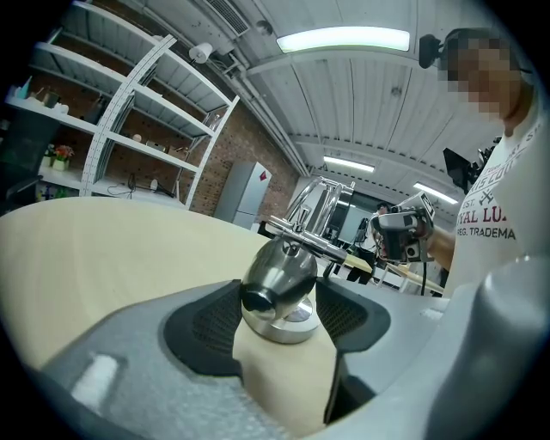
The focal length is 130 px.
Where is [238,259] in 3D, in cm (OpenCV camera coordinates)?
(-11.1, 12.5, 37.5)

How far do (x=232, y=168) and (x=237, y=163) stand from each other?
0.131 metres

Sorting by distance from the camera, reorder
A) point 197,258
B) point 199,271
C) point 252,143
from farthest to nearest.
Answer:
1. point 252,143
2. point 197,258
3. point 199,271

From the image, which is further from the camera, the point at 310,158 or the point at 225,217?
the point at 310,158

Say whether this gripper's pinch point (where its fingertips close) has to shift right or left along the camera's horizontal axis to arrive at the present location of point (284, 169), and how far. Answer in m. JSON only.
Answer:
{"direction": "right", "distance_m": 0.281}

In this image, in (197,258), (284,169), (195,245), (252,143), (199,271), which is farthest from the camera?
(284,169)

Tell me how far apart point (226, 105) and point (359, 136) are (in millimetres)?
2335

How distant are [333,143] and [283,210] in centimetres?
270.0

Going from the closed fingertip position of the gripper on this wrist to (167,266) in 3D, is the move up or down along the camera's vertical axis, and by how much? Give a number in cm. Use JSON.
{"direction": "down", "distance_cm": 4.4}

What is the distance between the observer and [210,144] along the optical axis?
1149 mm

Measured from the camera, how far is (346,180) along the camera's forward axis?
154.31 inches

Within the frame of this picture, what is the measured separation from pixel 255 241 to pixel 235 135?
2.178m

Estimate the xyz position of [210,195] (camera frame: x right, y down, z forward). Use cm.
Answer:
(-110.1, -39.0, 207.2)

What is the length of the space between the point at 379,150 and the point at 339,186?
9.703ft

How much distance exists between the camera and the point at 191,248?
0.316 m

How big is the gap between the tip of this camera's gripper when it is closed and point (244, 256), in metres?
0.326

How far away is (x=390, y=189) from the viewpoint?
323.3 centimetres

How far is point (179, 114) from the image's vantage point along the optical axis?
0.785 m

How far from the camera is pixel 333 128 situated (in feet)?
6.970

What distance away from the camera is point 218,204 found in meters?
2.155

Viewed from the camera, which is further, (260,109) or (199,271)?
(260,109)

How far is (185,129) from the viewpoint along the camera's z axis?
1162 millimetres

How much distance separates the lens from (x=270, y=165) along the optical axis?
3.088 m

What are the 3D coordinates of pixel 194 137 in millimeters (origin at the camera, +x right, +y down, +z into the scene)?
(-1043, -1053, 1356)

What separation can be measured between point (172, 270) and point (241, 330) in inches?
6.82

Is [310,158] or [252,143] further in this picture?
[310,158]

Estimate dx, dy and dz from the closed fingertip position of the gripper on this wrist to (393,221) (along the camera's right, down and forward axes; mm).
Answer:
(201, -48, 73)
